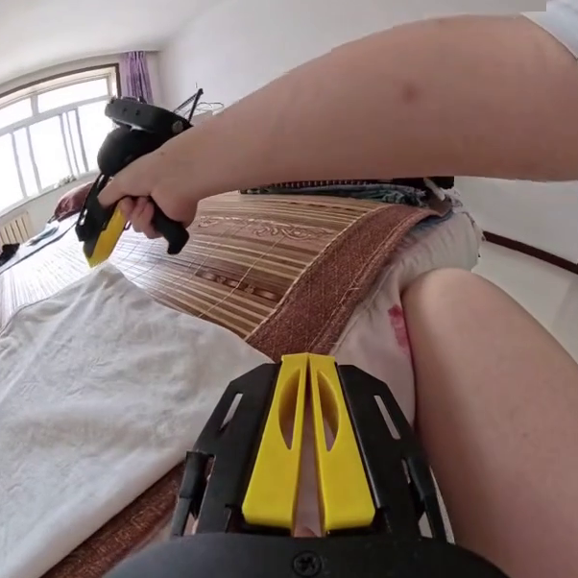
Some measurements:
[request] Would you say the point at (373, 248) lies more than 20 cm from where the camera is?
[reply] Yes
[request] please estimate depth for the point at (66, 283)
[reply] 45.8 cm
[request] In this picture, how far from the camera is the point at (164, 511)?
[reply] 11.5 cm
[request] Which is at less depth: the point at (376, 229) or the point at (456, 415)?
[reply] The point at (456, 415)
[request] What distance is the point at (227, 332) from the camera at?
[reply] 23.1 cm
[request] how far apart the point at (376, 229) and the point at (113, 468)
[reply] 39.2 cm
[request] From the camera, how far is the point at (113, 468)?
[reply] 12.8 cm
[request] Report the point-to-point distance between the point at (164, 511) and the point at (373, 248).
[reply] 33.6 cm
